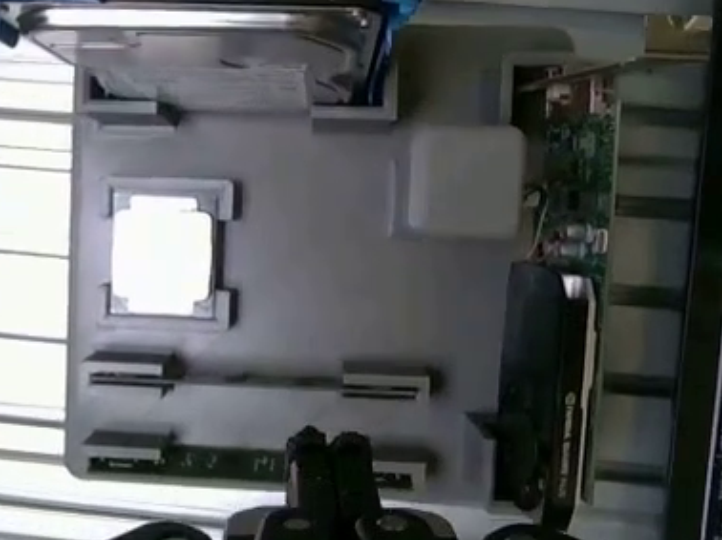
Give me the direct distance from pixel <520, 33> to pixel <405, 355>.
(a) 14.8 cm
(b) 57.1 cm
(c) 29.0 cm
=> (a)
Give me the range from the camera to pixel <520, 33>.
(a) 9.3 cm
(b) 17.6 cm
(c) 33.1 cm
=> (c)
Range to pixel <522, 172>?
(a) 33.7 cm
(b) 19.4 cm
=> (b)
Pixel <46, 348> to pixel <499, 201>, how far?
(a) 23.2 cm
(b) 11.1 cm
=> (a)
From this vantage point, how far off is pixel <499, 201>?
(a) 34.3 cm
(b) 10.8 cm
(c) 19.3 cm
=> (c)
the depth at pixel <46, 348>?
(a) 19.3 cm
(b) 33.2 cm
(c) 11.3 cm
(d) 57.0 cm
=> (b)
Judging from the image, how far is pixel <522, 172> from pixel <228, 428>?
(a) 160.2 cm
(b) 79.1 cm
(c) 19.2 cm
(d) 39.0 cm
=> (c)
